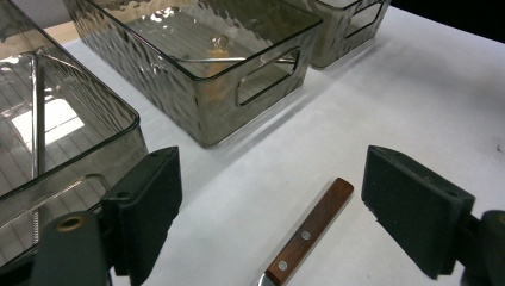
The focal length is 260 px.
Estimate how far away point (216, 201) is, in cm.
20.0
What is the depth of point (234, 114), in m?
0.225
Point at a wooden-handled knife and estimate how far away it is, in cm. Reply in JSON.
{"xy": [310, 229], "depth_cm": 18.1}
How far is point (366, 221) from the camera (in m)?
0.199
